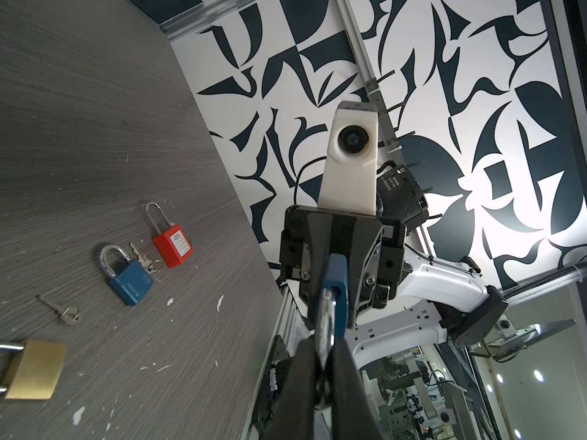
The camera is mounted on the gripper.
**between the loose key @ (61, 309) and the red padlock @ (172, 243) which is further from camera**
The red padlock

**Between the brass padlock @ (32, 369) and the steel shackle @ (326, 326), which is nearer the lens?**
The steel shackle

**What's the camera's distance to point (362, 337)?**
45.5 centimetres

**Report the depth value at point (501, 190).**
67.5 centimetres

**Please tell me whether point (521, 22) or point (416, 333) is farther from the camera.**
Point (521, 22)

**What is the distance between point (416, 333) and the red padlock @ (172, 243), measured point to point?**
41.2 centimetres

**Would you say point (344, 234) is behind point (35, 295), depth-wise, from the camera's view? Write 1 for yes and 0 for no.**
0

